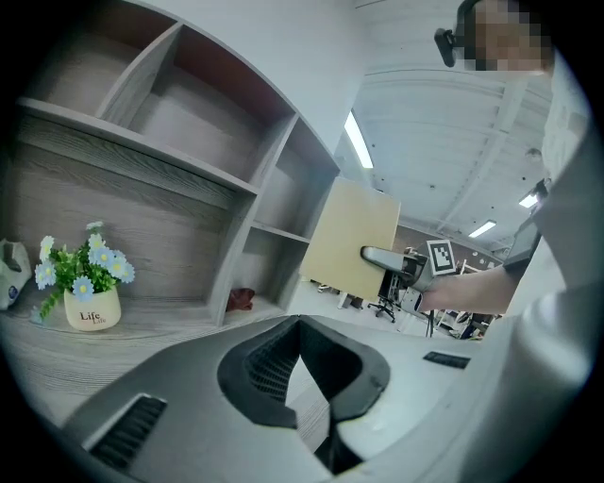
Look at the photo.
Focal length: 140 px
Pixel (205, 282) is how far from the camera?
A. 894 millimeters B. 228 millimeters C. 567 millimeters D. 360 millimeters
D. 360 millimeters
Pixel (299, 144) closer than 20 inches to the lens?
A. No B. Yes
B. Yes
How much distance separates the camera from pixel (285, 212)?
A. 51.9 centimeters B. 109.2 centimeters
A. 51.9 centimeters
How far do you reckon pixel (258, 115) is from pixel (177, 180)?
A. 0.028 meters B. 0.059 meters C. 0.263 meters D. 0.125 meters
C. 0.263 meters
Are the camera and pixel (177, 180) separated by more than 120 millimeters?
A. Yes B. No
A. Yes
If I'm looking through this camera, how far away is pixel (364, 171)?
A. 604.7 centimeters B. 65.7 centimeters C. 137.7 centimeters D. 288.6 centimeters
D. 288.6 centimeters
